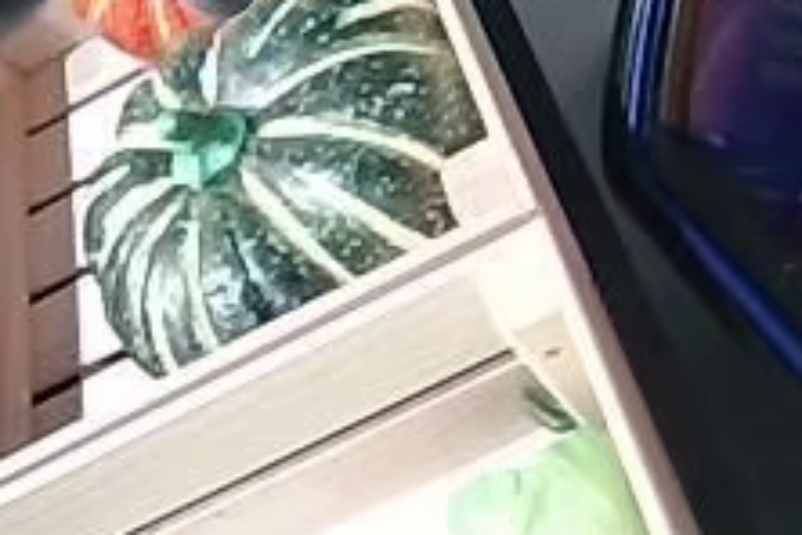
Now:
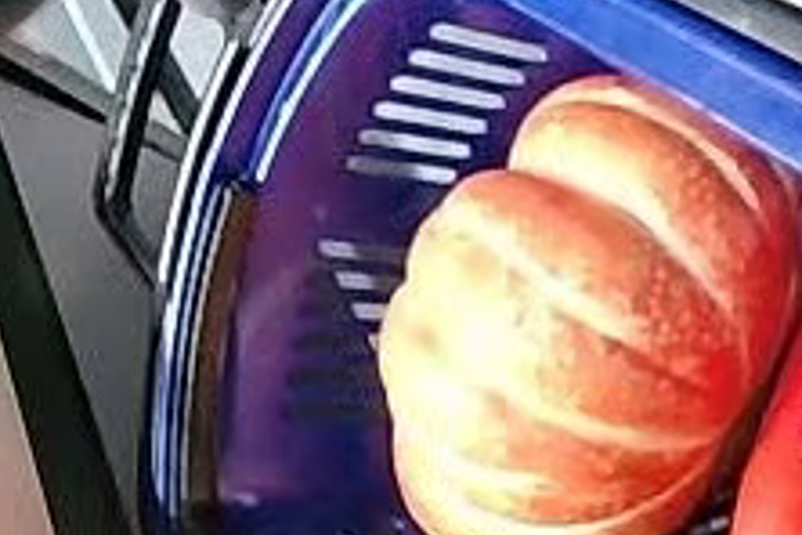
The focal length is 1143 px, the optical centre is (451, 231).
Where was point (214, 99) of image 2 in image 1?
out of view
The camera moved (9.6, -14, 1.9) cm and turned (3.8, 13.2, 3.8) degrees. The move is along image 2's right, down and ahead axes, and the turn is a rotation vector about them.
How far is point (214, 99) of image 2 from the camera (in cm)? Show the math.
Same point in image 1: out of view, so can't triangulate
Depth by eye ≈ 50.4 cm
